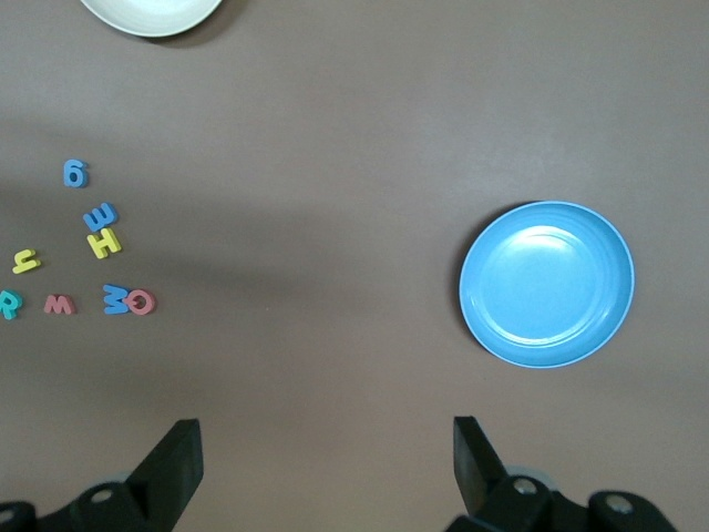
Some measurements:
How far left or right, up or down, and forward or back must the fingertips move to reach the blue plate at x=547, y=276 (centimeters)? Roughly is fine. Answer: 24 cm to the right; 1 cm up; 34 cm forward
